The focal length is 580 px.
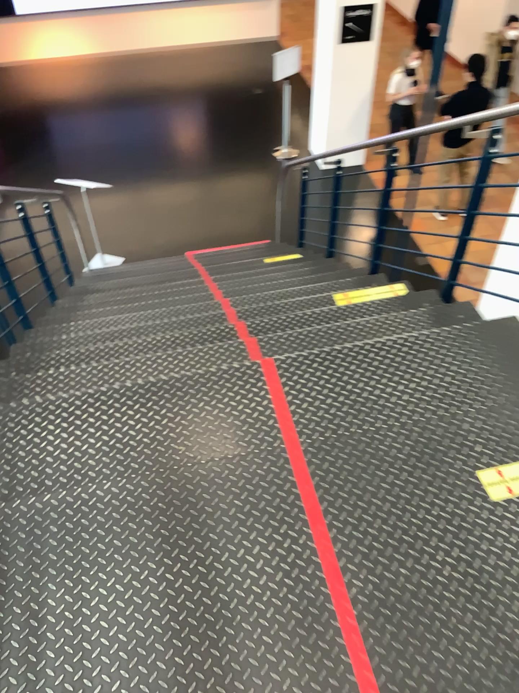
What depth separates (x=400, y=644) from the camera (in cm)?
146

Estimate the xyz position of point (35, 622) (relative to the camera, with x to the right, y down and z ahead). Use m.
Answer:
(-0.58, 0.74, 1.50)

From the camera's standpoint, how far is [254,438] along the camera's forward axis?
1895 mm

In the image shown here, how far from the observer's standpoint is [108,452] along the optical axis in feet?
6.13

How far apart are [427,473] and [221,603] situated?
28.9 inches

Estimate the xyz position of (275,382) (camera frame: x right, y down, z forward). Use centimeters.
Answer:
(6, 15, 205)

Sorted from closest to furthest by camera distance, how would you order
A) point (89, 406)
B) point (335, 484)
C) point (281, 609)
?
point (281, 609)
point (335, 484)
point (89, 406)

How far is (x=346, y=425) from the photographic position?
1.93 metres

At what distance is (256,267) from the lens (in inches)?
179

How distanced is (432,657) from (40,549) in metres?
1.09

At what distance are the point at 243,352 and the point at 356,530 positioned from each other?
3.10 ft

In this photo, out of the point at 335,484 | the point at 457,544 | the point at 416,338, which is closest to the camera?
the point at 457,544

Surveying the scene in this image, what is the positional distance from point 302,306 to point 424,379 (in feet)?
3.47

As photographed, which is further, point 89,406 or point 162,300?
point 162,300

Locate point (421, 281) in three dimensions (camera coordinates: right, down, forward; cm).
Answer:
(92, -32, 324)

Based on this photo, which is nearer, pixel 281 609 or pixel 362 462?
pixel 281 609

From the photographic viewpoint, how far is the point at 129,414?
6.57 feet

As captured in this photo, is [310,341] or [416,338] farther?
[310,341]

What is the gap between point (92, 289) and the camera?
4582 millimetres

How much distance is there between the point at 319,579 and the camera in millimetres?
1564

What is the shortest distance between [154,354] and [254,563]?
1.17 metres

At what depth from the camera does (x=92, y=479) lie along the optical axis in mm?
1795

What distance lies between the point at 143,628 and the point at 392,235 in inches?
105
